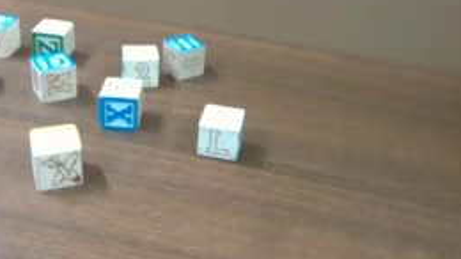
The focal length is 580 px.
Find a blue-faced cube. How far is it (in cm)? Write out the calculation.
Position in the image: (119, 98)
Edge pixels: (118, 130), (121, 79)
Apparent size = sqrt((121 - 118)^2 + (130 - 79)^2) = 51 px
True size ≈ 4.0 cm
Depth = focal length * true size / apparent size = 580 * 4.0 / 51 = 45.5 cm
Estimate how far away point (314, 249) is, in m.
0.358
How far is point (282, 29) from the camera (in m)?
0.636
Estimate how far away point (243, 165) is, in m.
0.428
